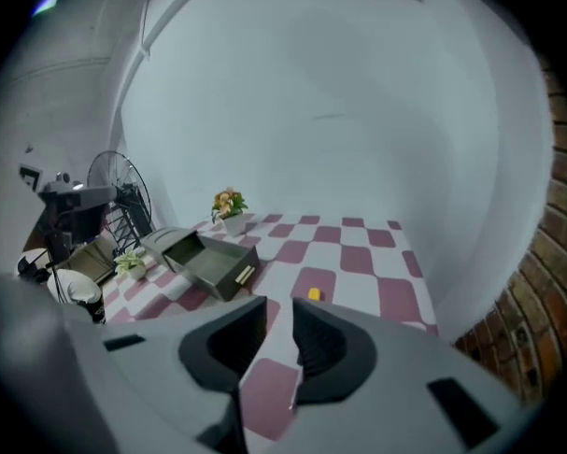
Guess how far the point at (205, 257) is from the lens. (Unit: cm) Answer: 33.7 cm
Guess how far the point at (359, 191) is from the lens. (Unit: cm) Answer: 37.3 cm
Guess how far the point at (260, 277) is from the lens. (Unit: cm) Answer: 27.1 cm
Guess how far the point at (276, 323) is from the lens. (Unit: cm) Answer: 18.4 cm
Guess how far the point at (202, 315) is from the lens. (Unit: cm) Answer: 6.7 cm
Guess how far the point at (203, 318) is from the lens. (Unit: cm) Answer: 6.4 cm
